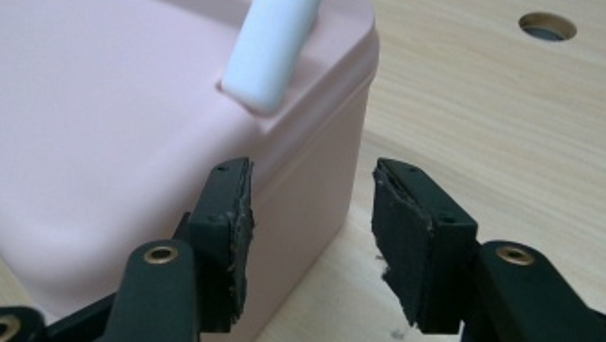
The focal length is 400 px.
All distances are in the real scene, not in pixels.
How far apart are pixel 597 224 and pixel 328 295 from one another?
6.96 inches

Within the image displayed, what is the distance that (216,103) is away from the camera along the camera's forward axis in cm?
12.3

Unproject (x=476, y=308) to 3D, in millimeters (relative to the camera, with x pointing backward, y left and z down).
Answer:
(-74, -31, 25)

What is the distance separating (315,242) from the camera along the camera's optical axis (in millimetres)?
227

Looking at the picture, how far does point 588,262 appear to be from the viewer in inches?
9.69

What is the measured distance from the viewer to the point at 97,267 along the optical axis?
3.41 inches

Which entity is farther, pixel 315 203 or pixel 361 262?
pixel 361 262

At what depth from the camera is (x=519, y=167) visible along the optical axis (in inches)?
11.41

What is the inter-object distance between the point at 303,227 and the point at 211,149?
0.105 metres

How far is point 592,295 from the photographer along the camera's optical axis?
0.768 feet

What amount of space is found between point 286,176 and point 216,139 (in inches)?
1.81

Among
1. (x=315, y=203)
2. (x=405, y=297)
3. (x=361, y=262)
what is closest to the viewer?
(x=405, y=297)

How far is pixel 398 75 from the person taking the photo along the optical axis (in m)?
0.353

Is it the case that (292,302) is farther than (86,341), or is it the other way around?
(292,302)

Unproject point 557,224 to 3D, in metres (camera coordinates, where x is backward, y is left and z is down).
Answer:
(-0.262, -0.161, 0.034)

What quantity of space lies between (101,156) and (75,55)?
5.1cm

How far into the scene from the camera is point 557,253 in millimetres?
250

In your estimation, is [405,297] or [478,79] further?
[478,79]

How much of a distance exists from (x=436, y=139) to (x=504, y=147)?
48 mm

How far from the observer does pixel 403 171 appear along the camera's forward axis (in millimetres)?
95

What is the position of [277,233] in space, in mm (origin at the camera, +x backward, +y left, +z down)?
(-171, 11, 27)

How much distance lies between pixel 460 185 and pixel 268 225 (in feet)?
0.566

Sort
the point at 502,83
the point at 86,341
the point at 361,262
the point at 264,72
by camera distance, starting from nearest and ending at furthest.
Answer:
the point at 86,341, the point at 264,72, the point at 361,262, the point at 502,83
